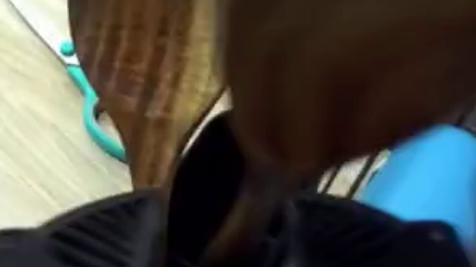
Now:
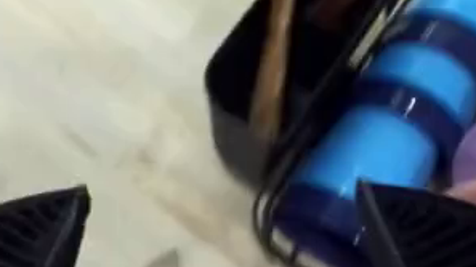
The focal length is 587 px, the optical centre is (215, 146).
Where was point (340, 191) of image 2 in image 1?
out of view
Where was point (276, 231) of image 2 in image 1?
out of view
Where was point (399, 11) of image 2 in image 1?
hidden
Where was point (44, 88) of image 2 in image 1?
out of view
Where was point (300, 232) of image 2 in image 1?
out of view
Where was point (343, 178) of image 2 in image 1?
out of view
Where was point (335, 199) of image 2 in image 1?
out of view
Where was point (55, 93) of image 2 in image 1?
out of view
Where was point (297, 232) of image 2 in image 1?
out of view
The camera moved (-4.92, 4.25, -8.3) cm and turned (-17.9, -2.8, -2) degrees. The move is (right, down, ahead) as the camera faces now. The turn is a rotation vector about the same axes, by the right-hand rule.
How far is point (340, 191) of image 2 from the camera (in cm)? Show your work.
Match in image 1: out of view, so can't triangulate
Depth ≈ 31.4 cm
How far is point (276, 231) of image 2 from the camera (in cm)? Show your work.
Match in image 1: out of view, so can't triangulate
Depth ≈ 39.8 cm
